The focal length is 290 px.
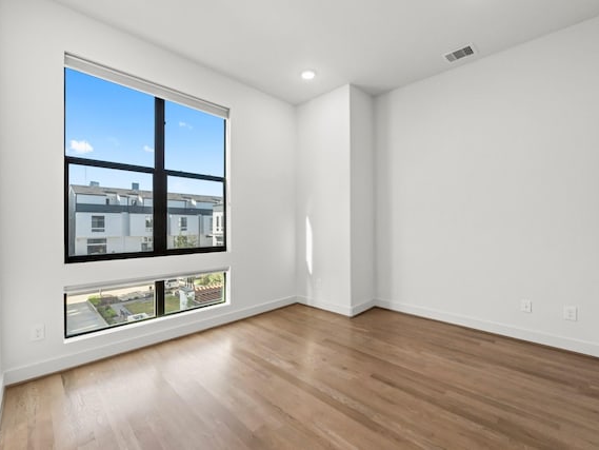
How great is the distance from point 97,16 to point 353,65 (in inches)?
95.1

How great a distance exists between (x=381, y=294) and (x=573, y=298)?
6.16ft

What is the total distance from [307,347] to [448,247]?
1942 millimetres

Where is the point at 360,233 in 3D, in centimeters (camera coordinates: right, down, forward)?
(78, 11, 375)

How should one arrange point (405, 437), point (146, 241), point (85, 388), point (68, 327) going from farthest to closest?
point (146, 241), point (68, 327), point (85, 388), point (405, 437)

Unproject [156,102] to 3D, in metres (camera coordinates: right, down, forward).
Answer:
(-1.45, -1.24, 2.95)

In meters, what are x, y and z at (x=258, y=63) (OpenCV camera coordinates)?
(-0.45, -1.75, 3.17)

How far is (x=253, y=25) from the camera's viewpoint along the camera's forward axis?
257cm

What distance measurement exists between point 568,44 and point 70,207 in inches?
178

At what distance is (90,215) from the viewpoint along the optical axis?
8.25 feet

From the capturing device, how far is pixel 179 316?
2.96m

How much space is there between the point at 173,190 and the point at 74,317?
4.63 ft

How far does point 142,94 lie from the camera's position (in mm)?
2872

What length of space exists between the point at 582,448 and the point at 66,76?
424cm

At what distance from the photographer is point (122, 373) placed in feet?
7.30

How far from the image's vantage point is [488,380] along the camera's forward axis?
2.12 m

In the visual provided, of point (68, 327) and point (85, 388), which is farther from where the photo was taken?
point (68, 327)

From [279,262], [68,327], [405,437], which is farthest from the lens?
[279,262]

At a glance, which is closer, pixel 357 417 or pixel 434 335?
pixel 357 417

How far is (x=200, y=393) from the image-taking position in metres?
1.98

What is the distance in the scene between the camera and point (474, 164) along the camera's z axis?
3.13 m

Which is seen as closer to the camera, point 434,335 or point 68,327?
point 68,327

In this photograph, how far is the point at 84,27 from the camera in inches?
94.2
